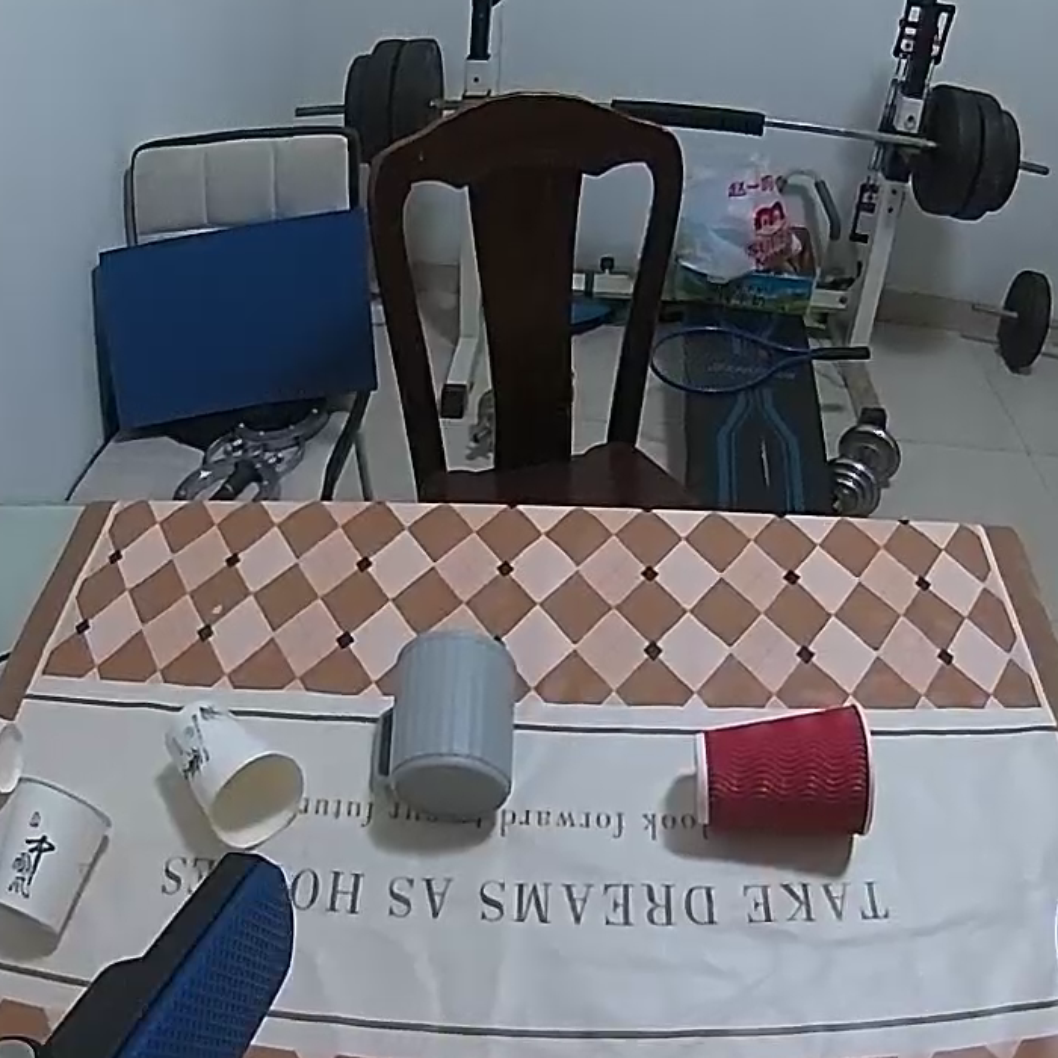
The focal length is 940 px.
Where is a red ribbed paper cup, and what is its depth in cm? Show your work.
Position in the image: (788, 774)
Endpoints: (699, 778), (871, 770)
Span in the image = √((871 - 699)² + (778 - 770)²) = 172 px
True span ≈ 11.2 cm
Depth = focal length · true span / span in the image = 940 · 11.2 / 172 = 61.2 cm
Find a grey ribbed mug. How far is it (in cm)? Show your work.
Position in the image: (455, 721)
Endpoints: (439, 821), (458, 626)
Span in the image = √((458 - 439)² + (821 - 626)²) = 196 px
True span ≈ 13.3 cm
Depth = focal length · true span / span in the image = 940 · 13.3 / 196 = 63.8 cm
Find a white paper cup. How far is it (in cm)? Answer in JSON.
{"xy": [236, 774], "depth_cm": 54.8}
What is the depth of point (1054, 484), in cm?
226.6
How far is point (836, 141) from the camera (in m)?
2.30
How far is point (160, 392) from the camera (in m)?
1.33
